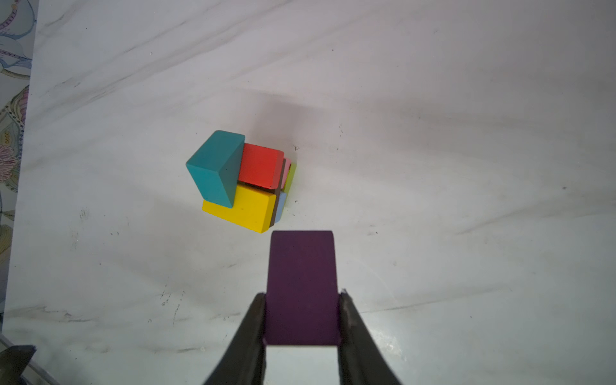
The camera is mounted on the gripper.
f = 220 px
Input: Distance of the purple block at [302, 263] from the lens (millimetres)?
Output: 93
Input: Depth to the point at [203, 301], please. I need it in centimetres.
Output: 26.5
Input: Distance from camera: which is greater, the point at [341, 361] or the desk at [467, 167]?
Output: desk at [467, 167]
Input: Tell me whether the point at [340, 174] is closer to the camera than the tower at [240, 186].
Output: no
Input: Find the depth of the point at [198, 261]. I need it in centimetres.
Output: 26.7
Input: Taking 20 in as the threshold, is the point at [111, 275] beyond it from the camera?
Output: no
